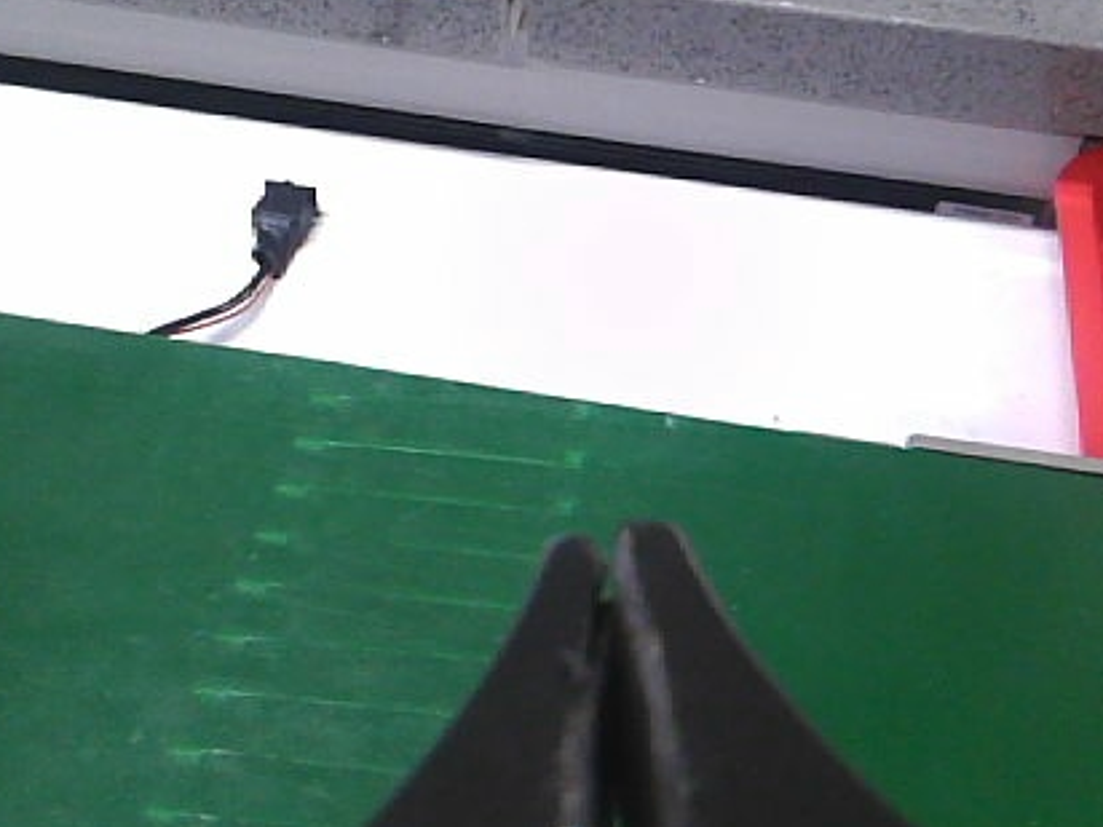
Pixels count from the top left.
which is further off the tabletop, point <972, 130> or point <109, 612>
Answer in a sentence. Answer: It's point <109, 612>.
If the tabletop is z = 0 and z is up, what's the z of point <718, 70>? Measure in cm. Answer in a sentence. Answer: Its height is 6.4 cm.
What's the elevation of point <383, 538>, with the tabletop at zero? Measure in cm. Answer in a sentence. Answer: It's 7.2 cm up.
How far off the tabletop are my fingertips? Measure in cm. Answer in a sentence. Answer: The drop is 26.5 cm.
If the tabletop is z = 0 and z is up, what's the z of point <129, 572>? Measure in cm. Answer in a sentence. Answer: It's 7.2 cm up.
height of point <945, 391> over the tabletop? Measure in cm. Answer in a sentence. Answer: Its height is 0.0 cm.
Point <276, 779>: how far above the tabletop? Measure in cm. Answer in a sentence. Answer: It's 7.2 cm up.
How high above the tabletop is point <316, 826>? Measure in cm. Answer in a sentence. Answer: Its height is 7.2 cm.
